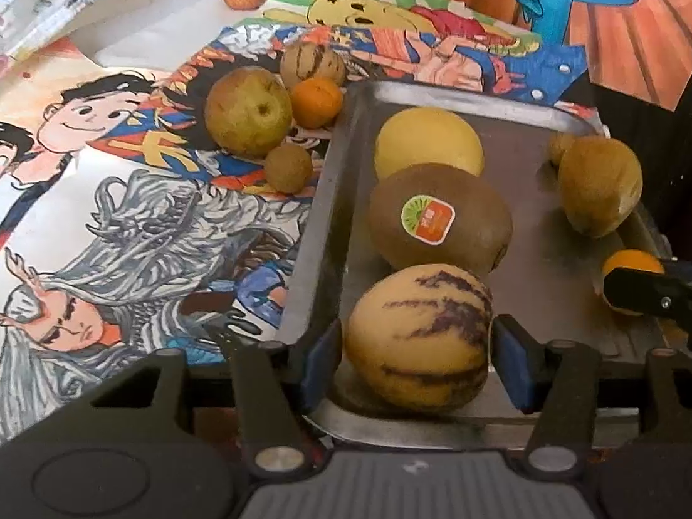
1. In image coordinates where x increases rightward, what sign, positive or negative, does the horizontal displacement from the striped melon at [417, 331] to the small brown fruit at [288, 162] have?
Negative.
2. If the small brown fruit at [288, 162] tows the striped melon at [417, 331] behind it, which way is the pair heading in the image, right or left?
Left.
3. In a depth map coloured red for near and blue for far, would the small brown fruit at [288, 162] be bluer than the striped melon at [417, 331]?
Yes.
